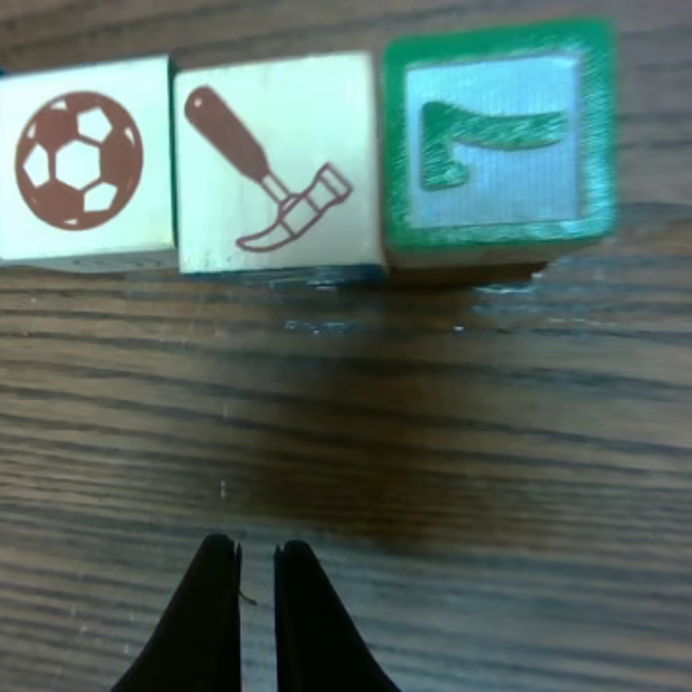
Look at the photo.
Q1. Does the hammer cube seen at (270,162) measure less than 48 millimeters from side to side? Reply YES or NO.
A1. YES.

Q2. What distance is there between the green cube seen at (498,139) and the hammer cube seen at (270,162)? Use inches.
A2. 1.2

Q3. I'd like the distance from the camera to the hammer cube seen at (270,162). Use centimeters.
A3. 9.0

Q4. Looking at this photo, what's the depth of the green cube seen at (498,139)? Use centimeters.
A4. 8.4

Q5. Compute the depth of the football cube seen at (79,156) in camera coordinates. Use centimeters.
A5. 9.6

